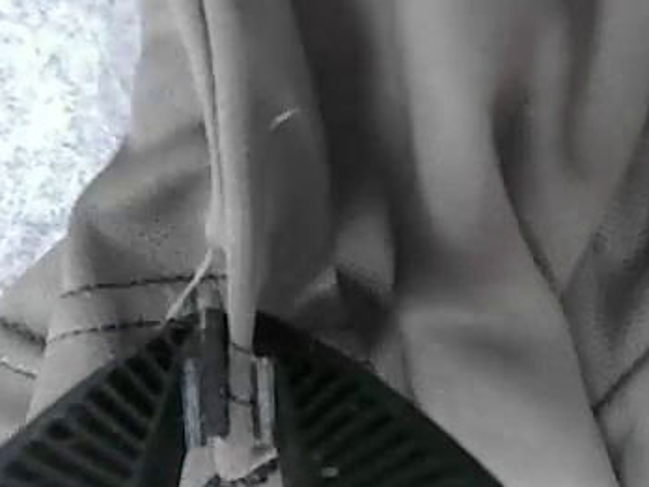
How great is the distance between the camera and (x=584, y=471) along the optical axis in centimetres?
14.5

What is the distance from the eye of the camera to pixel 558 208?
0.464ft

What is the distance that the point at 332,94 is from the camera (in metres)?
0.140

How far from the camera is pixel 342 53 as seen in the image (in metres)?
0.139

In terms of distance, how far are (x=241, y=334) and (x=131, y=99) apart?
5.1 centimetres

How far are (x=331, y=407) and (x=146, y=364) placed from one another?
0.027 metres

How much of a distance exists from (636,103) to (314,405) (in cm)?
7.1

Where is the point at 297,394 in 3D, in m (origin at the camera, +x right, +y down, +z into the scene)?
(-0.004, 0.020, 0.113)

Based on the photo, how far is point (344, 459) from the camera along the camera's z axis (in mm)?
100

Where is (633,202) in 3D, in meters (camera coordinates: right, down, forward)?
(0.051, -0.007, 0.142)

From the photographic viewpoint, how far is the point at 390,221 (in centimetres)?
14.3

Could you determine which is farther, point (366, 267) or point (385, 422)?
point (366, 267)

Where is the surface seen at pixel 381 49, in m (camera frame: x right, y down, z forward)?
(0.009, -0.032, 0.138)

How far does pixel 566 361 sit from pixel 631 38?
5.3cm

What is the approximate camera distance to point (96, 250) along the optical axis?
14.2 cm

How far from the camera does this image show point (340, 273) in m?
0.145

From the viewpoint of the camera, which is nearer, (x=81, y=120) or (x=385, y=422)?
(x=385, y=422)

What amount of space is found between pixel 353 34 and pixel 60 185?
6.4cm

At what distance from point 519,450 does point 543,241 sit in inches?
1.39

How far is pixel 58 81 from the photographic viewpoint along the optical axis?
153mm

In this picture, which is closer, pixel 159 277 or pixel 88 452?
pixel 88 452
